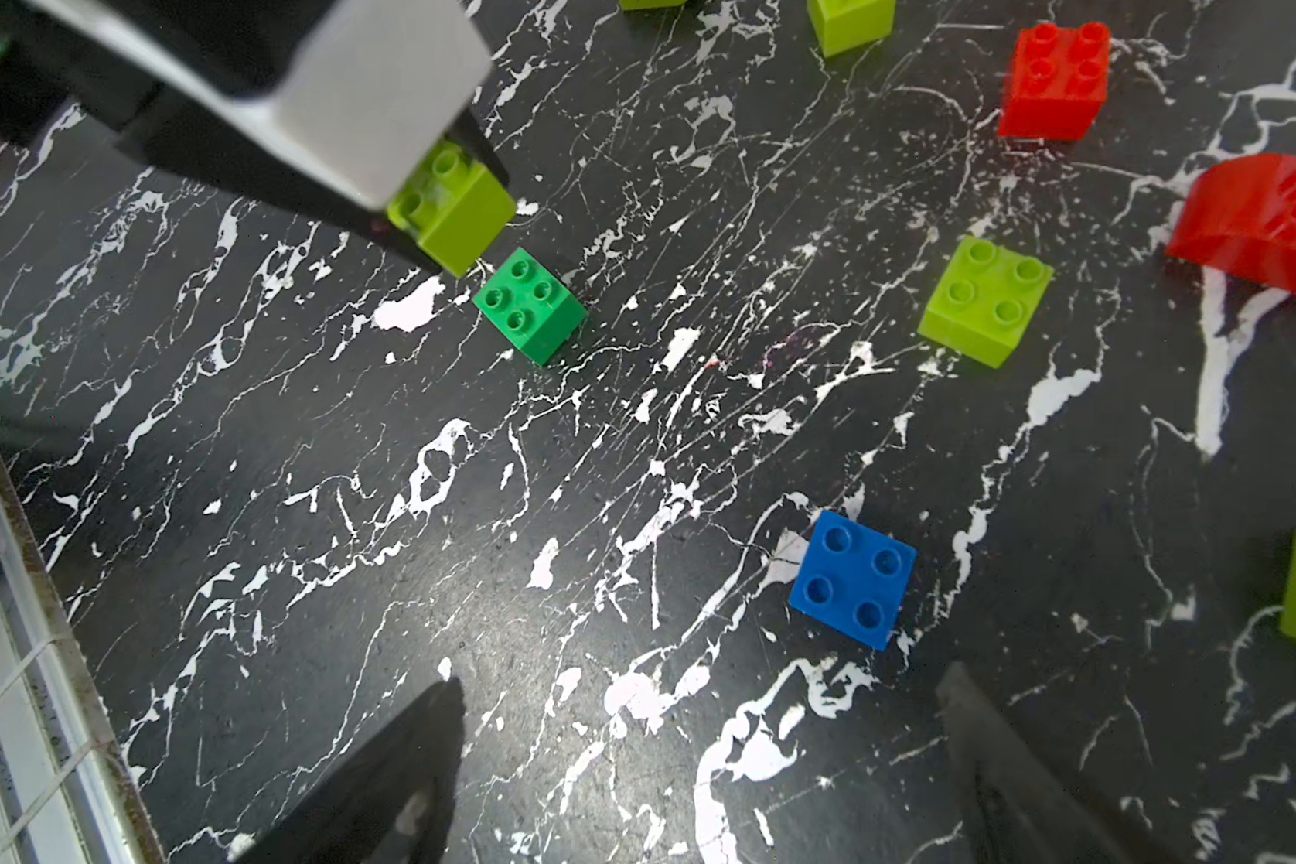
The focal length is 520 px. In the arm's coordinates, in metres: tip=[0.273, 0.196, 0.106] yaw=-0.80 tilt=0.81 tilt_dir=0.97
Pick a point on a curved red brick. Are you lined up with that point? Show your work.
Curved red brick: pixel (1287, 223)
Going straight down, the gripper lands at: (763, 661)
Gap right in the picture ≈ 0.172 m
Gap up in the picture ≈ 0.126 m
Picture right, in the arm's axes = (cos(yaw), sin(yaw)) = (cos(-0.80), sin(-0.80)) = (0.697, -0.717)
Picture up, in the arm's axes = (-sin(yaw), cos(yaw)) = (0.717, 0.697)
Move = gap right * picture right + gap up * picture up = 0.172 * (0.697, -0.717) + 0.126 * (0.717, 0.697) = (0.210, -0.036) m
New position = tip + move = (0.273, 0.196) + (0.210, -0.036) = (0.483, 0.160) m
Distance to move = sqrt(0.210^2 + (-0.036)^2) = 0.213 m
Lined up (within 0.02 m)? 0.213 >= 0.02, so no
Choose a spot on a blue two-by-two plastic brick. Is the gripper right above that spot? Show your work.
Blue two-by-two plastic brick: pixel (854, 578)
Going straight down, the gripper lands at: (763, 661)
Gap right in the picture ≈ 0.031 m
Gap up in the picture ≈ 0.025 m
Picture right, in the arm's axes = (cos(yaw), sin(yaw)) = (cos(-0.80), sin(-0.80)) = (0.697, -0.717)
Picture up, in the arm's axes = (-sin(yaw), cos(yaw)) = (0.717, 0.697)
Move = gap right * picture right + gap up * picture up = 0.031 * (0.697, -0.717) + 0.025 * (0.717, 0.697) = (0.040, -0.005) m
New position = tip + move = (0.273, 0.196) + (0.040, -0.005) = (0.313, 0.191) m
Distance to move = sqrt(0.040^2 + (-0.005)^2) = 0.040 m
Lined up (within 0.02 m)? 0.040 >= 0.02, so no
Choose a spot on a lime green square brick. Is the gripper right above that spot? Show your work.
Lime green square brick: pixel (985, 297)
Going straight down, the gripper lands at: (763, 661)
Gap right in the picture ≈ 0.082 m
Gap up in the picture ≈ 0.112 m
Picture right, in the arm's axes = (cos(yaw), sin(yaw)) = (cos(-0.80), sin(-0.80)) = (0.697, -0.717)
Picture up, in the arm's axes = (-sin(yaw), cos(yaw)) = (0.717, 0.697)
Move = gap right * picture right + gap up * picture up = 0.082 * (0.697, -0.717) + 0.112 * (0.717, 0.697) = (0.137, 0.019) m
New position = tip + move = (0.273, 0.196) + (0.137, 0.019) = (0.410, 0.215) m
Distance to move = sqrt(0.137^2 + 0.019^2) = 0.138 m
Lined up (within 0.02 m)? 0.138 >= 0.02, so no
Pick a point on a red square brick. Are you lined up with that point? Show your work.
Red square brick: pixel (1053, 79)
Going straight down, the gripper lands at: (763, 661)
Gap right in the picture ≈ 0.118 m
Gap up in the picture ≈ 0.195 m
Picture right, in the arm's axes = (cos(yaw), sin(yaw)) = (cos(-0.80), sin(-0.80)) = (0.697, -0.717)
Picture up, in the arm's axes = (-sin(yaw), cos(yaw)) = (0.717, 0.697)
Move = gap right * picture right + gap up * picture up = 0.118 * (0.697, -0.717) + 0.195 * (0.717, 0.697) = (0.222, 0.051) m
New position = tip + move = (0.273, 0.196) + (0.222, 0.051) = (0.495, 0.247) m
Distance to move = sqrt(0.222^2 + 0.051^2) = 0.228 m
Lined up (within 0.02 m)? 0.228 >= 0.02, so no
